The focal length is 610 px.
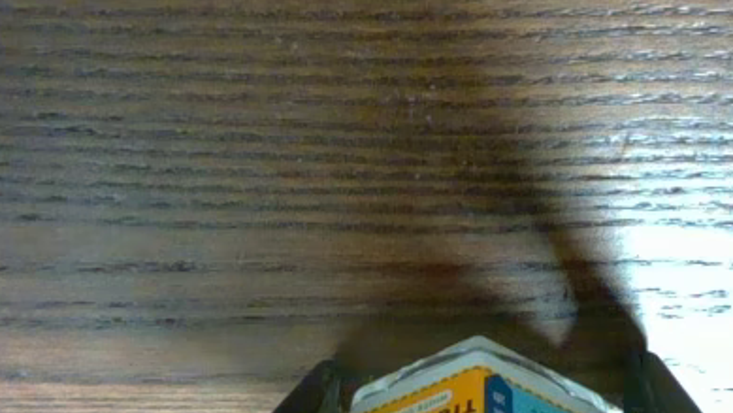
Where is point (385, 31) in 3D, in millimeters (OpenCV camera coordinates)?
(3, -23, 79)

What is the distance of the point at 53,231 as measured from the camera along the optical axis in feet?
0.320

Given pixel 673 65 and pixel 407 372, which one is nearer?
pixel 673 65

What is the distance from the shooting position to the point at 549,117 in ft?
0.265

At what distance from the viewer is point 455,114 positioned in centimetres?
8.3

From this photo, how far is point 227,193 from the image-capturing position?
3.61 inches

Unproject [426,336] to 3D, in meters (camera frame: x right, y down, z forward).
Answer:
(0.010, 0.020, 0.097)

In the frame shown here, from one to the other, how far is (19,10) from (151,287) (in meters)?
0.043

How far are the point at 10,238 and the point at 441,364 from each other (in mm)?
67

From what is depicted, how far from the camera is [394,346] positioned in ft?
0.324

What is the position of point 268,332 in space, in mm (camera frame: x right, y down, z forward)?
(-15, 20, 101)

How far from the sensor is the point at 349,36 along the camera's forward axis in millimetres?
81

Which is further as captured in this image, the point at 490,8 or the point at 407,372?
the point at 407,372

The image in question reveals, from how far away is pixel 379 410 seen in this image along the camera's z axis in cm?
9.2

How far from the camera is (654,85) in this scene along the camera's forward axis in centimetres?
7.7

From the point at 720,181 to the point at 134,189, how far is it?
0.084 metres

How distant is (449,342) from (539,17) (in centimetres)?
5.2

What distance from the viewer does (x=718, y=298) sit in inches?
3.49
